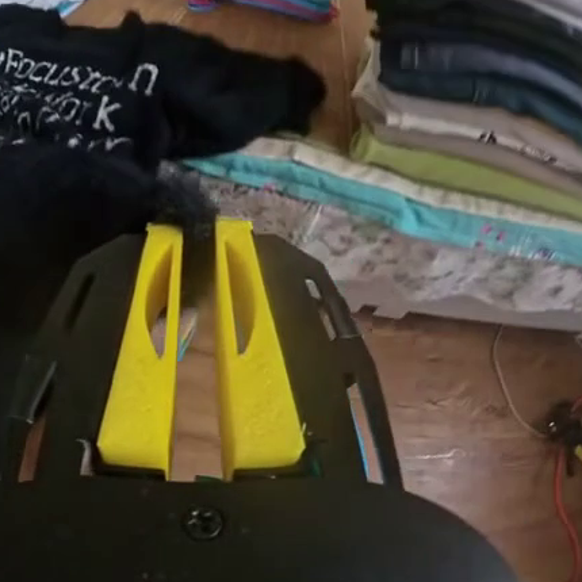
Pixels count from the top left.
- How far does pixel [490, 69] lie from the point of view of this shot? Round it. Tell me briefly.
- The distance from the camera to pixel [490, 69] is 36 cm.
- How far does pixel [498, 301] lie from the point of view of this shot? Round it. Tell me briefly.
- The distance from the camera to pixel [498, 301] is 82 cm.
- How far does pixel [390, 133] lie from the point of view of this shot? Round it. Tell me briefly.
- The distance from the camera to pixel [390, 133] is 51 cm.
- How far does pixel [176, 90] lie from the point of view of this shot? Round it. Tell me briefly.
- The distance from the camera to pixel [176, 90] is 45 cm.
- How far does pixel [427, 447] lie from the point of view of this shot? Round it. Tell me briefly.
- The distance from the camera to pixel [427, 447] is 98 cm.
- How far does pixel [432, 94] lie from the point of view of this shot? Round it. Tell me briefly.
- The distance from the camera to pixel [432, 94] is 40 cm.
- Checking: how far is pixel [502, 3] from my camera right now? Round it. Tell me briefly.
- Pixel [502, 3] is at a depth of 30 cm.
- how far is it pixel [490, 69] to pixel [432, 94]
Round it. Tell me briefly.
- A string stretched from pixel [490, 69] to pixel [432, 94] would measure 8 cm.
